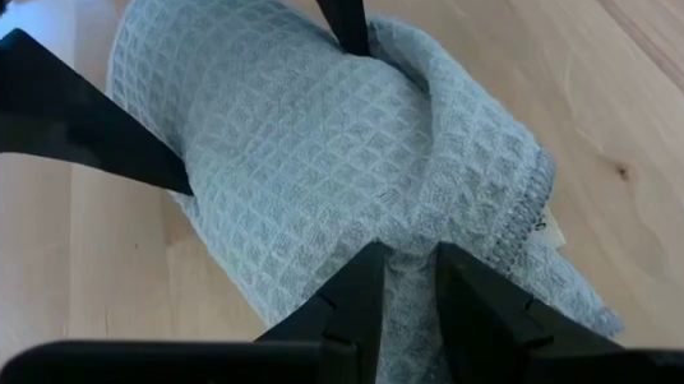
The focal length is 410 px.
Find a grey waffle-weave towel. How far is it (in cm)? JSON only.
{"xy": [346, 149], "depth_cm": 12.2}
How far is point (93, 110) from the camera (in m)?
0.122
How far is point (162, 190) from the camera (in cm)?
18.3
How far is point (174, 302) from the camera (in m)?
0.158
